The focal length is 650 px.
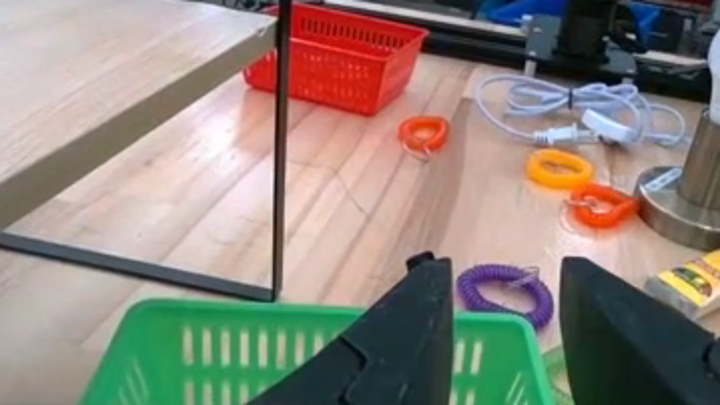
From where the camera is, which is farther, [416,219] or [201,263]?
[416,219]

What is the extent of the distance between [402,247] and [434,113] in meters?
0.22

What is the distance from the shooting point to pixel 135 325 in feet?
0.83

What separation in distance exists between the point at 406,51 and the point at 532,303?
31.3 cm

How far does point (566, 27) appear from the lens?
69.1 centimetres

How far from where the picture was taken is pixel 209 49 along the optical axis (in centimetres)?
24.7

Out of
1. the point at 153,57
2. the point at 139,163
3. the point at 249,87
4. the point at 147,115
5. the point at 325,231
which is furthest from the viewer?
the point at 249,87

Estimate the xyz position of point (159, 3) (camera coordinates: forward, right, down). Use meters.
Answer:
(0.291, -0.085, -0.087)

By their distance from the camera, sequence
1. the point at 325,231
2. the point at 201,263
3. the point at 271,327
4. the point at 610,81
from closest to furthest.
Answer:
the point at 271,327 < the point at 201,263 < the point at 325,231 < the point at 610,81

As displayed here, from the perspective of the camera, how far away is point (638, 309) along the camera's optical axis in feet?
0.26

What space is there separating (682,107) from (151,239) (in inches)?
21.42

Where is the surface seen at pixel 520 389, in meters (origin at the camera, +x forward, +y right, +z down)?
(0.245, 0.062, 0.072)

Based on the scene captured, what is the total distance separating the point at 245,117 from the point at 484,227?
0.24m

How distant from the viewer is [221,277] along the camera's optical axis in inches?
14.67

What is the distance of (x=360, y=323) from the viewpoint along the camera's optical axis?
0.266 ft

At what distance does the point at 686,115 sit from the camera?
0.64 m

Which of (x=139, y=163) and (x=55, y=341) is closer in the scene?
(x=55, y=341)

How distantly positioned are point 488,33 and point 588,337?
732 millimetres

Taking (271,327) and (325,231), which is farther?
(325,231)

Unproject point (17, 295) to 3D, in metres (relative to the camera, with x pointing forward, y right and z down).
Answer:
(0.354, -0.171, 0.047)

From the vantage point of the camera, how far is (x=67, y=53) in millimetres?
231

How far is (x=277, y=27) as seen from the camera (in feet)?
0.94

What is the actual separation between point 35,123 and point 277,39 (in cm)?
12.5
